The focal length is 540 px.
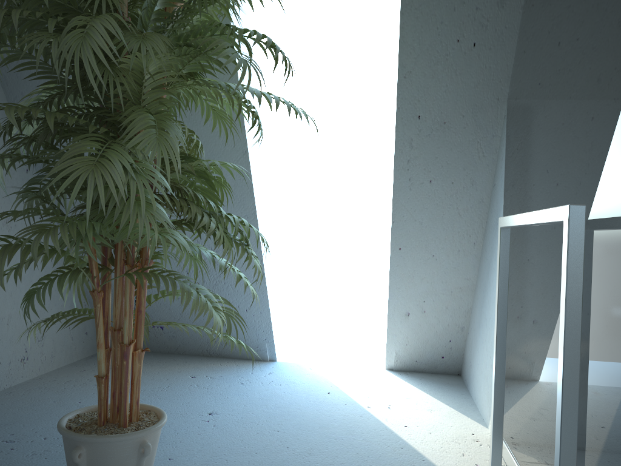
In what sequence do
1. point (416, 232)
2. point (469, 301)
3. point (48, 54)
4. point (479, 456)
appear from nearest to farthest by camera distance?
point (48, 54), point (479, 456), point (416, 232), point (469, 301)

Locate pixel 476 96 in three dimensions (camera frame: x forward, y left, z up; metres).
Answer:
(2.17, -0.67, 0.55)

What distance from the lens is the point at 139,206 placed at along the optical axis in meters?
1.11

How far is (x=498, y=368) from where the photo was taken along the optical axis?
1565mm

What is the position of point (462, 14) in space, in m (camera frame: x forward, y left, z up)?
(2.00, -0.56, 0.81)

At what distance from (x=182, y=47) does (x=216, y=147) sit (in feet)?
3.53

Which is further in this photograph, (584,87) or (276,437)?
(276,437)

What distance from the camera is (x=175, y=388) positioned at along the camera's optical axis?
2680 millimetres

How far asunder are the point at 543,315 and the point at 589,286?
0.37m

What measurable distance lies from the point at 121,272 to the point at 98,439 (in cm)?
43

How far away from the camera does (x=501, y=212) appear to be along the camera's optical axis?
219cm

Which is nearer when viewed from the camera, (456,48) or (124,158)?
(124,158)

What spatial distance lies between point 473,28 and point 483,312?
4.12ft

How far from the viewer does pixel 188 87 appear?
172cm

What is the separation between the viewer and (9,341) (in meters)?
2.57

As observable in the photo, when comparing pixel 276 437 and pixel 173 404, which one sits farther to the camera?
pixel 173 404

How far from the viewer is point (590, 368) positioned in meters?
1.18

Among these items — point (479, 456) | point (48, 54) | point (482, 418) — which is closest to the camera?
point (48, 54)

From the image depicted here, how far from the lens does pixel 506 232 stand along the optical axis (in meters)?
1.57

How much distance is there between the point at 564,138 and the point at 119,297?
1267mm

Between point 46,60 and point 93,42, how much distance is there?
467 millimetres

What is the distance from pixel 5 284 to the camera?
253cm

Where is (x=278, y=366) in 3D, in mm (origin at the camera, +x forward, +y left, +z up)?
(3192, 189, -794)
